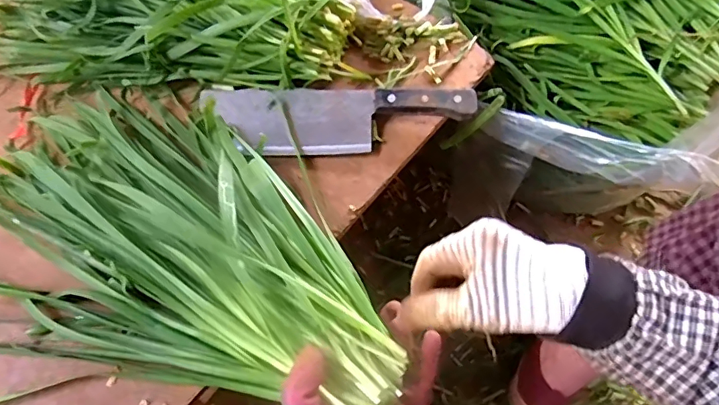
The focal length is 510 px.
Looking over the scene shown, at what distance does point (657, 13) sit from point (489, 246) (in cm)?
46.2

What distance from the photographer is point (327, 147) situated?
489 millimetres

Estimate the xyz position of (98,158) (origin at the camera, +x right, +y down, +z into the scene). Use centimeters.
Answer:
(-23.2, -3.9, 45.1)

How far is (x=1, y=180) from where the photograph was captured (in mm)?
454

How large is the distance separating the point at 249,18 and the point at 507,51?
1.040 feet

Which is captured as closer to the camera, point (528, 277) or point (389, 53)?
point (528, 277)

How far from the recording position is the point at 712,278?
0.492m

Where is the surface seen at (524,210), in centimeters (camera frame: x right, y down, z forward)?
(29.4, 1.5, 90.1)

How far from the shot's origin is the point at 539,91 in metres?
0.609

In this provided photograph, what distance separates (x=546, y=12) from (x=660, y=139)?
0.205 m

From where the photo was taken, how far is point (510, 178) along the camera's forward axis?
632 mm

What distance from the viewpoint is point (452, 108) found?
0.489m

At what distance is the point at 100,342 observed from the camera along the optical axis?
406 millimetres

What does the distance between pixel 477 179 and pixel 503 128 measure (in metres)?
0.080

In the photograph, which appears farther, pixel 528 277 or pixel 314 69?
pixel 314 69

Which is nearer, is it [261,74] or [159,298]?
[159,298]

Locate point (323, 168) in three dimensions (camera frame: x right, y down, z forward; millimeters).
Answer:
(-35, -32, 486)

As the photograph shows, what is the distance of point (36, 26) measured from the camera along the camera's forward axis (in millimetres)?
526

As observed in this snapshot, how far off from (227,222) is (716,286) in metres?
0.456

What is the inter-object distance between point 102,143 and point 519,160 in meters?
0.447

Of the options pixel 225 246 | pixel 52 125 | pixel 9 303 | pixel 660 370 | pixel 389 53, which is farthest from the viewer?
pixel 389 53

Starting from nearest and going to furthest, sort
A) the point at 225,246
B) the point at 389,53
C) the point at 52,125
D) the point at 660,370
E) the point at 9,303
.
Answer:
the point at 660,370, the point at 225,246, the point at 9,303, the point at 52,125, the point at 389,53

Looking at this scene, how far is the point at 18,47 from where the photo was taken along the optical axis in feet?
1.762
